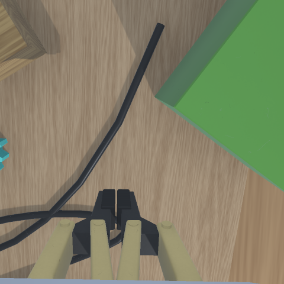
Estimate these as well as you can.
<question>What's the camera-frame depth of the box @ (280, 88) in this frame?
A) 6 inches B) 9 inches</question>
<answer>A)</answer>
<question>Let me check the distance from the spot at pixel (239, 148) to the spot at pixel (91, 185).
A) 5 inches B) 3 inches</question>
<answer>A)</answer>
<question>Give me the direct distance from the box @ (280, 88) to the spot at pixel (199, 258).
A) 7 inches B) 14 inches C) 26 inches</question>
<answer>A)</answer>
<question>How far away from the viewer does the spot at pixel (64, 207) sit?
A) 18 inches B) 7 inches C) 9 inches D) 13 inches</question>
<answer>C)</answer>
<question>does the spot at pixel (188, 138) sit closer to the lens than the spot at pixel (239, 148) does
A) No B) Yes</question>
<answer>A)</answer>
